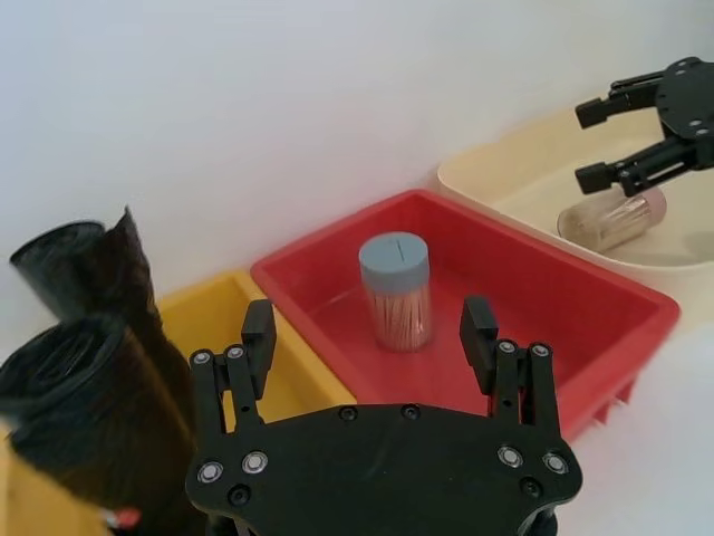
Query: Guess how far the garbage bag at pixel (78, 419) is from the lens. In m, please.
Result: 0.147 m
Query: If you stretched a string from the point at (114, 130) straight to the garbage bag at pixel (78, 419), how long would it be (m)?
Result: 0.208 m
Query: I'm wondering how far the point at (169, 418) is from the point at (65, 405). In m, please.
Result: 0.049 m
